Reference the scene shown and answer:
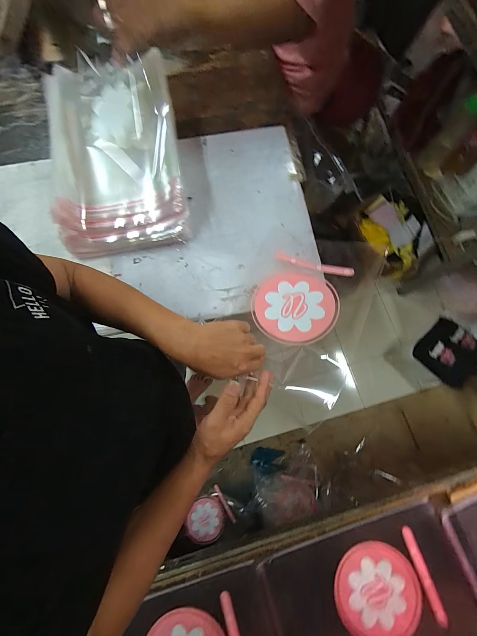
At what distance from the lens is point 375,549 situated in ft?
1.725

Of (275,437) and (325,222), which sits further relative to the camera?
(325,222)

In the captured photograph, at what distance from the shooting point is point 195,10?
0.553 metres

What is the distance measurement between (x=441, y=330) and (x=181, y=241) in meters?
1.285

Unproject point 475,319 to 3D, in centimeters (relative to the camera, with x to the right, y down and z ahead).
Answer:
(119.2, 0.9, 130.6)

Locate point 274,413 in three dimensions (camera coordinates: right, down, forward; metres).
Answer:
(0.177, 0.470, 1.283)

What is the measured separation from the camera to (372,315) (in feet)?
4.750

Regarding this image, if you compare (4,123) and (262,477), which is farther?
(262,477)

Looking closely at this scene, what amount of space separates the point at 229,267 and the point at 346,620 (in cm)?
73.3

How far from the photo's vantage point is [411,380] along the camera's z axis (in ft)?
4.175

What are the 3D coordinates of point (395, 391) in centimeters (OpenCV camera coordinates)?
(79.5, 37.5, 131.7)

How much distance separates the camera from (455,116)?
1.022 m

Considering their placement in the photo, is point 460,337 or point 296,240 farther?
point 460,337

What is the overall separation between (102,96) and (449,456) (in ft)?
5.576

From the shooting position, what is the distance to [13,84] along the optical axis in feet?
2.447

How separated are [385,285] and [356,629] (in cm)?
133.0

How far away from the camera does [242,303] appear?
21.22 inches

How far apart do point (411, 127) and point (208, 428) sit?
4.828 feet

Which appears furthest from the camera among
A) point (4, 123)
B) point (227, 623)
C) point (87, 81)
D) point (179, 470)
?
point (4, 123)

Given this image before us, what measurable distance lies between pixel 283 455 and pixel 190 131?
126.1 cm

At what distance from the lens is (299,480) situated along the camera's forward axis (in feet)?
3.611

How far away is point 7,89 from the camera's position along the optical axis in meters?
0.754

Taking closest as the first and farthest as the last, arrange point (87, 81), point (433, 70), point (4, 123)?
point (87, 81), point (4, 123), point (433, 70)
